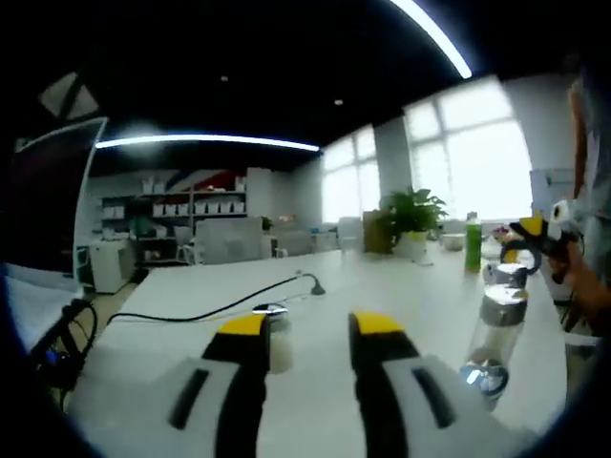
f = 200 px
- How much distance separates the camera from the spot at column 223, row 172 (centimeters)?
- Its depth is about 492.6 centimeters.
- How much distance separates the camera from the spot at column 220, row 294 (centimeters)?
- Its depth is about 50.2 centimeters.
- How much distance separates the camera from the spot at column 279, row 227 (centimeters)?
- Its depth is about 240.6 centimeters.
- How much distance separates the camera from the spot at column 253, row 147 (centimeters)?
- Its depth is about 462.3 centimeters.
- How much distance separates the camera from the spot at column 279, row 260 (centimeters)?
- Its depth is about 101.7 centimeters.
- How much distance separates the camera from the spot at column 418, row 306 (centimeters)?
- Its depth is about 36.7 centimeters.
